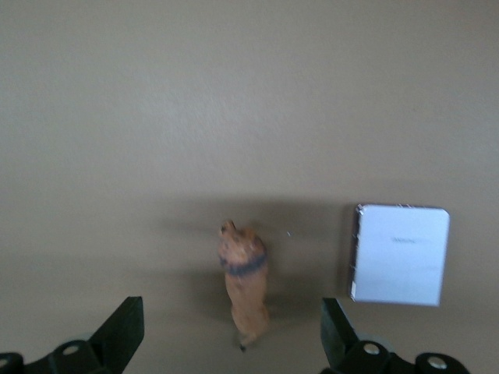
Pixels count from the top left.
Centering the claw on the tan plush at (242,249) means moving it zero centimetres to the right and two centimetres up.
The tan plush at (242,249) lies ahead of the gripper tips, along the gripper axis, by four centimetres.
